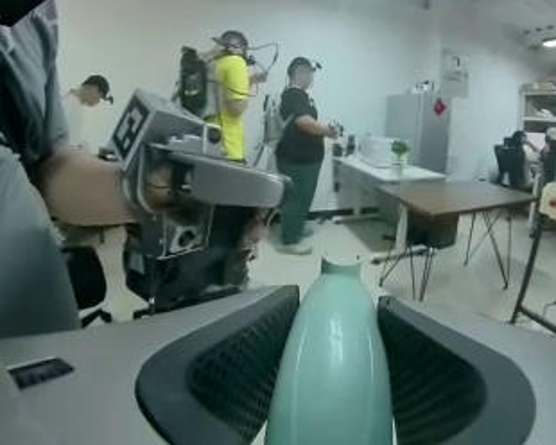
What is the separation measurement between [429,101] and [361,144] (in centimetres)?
111.3

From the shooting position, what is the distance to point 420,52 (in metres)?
3.35

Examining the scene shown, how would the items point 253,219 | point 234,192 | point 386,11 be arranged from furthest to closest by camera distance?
point 386,11
point 253,219
point 234,192

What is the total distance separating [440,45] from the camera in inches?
126.76

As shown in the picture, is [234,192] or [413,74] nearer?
[234,192]

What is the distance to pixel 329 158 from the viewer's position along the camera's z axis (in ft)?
12.52

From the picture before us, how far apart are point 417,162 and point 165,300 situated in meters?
3.18

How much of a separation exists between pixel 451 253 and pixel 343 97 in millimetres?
2564

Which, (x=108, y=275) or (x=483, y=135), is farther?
(x=483, y=135)

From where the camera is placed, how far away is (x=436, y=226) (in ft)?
9.68

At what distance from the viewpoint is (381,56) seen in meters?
3.32

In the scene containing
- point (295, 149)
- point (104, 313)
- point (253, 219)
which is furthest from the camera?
point (295, 149)

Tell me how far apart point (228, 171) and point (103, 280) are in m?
1.69

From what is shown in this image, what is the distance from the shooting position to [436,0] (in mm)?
2937

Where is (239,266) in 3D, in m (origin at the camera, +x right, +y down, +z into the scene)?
(-0.288, 0.329, 2.114)

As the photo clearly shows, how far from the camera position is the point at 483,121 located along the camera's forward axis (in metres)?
3.82

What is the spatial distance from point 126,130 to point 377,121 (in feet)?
13.10

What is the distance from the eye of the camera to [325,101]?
3478 mm

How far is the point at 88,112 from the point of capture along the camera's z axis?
317.6 centimetres

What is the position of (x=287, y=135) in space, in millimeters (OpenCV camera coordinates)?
(80, -845, 2587)

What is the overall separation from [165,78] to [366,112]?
284.2 centimetres

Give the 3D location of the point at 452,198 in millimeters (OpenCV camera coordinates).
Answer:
(1306, -129, 1791)

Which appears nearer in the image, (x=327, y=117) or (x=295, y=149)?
(x=295, y=149)
